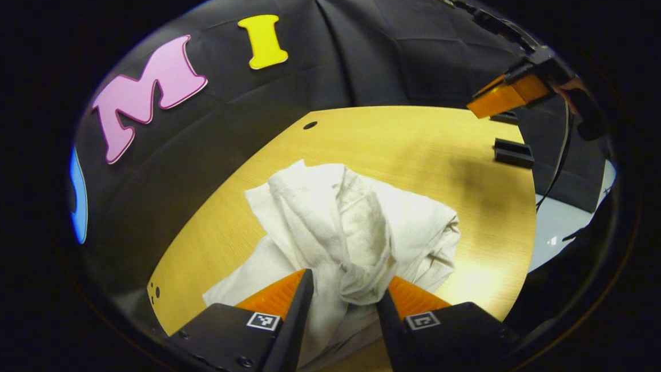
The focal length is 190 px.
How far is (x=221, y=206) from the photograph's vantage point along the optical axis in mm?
384

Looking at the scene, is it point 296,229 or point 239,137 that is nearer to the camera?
point 296,229

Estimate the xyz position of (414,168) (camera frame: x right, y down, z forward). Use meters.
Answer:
(0.130, -0.031, 0.261)

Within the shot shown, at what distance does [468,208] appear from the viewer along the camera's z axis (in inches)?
6.94

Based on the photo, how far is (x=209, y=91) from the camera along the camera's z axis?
33.1 centimetres

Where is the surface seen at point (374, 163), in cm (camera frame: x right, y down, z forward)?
(7.5, -4.4, 30.3)

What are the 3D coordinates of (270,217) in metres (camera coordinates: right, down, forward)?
(-0.052, 0.030, 0.148)

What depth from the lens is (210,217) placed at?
37.2 centimetres

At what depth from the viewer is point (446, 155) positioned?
0.257 m

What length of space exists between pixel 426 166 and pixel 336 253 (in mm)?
215

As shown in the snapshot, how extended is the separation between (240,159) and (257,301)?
1.686ft

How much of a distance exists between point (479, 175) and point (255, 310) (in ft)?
0.996

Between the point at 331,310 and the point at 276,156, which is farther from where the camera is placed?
the point at 276,156

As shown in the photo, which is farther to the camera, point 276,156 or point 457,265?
point 276,156

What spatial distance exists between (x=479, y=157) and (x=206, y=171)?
2.035ft

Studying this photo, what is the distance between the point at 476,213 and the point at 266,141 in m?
0.584

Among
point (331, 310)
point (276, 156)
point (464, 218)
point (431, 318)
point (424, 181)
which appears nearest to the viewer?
point (431, 318)

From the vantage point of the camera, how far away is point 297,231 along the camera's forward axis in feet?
0.429

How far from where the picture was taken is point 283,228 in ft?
0.468

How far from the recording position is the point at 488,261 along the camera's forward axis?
0.396ft

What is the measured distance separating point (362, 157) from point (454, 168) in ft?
0.542

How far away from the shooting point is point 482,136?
25.6 cm

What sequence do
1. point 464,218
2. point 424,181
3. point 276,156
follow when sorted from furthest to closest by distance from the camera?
point 276,156 → point 424,181 → point 464,218
